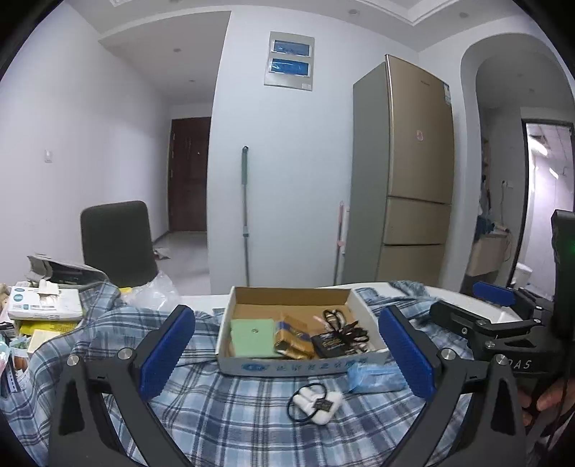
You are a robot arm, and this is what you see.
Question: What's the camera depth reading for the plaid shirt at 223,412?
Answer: 0.19 meters

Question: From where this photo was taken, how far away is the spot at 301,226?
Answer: 1.47 meters

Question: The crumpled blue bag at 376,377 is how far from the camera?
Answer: 0.23 meters

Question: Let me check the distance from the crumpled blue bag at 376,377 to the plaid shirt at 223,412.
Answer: 0.19 meters

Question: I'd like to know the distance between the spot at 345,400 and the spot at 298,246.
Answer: 1.30 meters

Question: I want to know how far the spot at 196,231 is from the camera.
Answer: 3.89 meters

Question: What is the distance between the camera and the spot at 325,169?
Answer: 1.40 meters

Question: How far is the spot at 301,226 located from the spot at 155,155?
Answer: 2.92 meters

